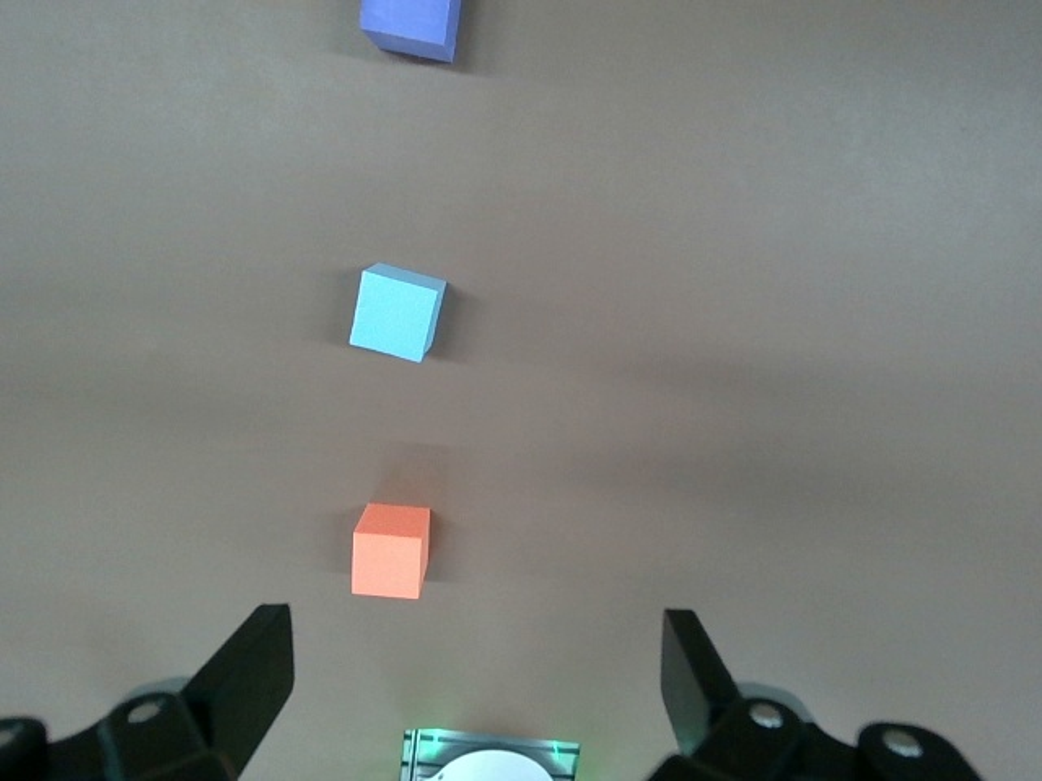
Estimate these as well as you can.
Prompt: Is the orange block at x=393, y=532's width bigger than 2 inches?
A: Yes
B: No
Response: A

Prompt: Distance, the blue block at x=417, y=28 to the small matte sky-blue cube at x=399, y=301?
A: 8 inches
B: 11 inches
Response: A

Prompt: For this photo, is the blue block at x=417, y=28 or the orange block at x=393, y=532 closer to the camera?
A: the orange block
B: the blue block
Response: B

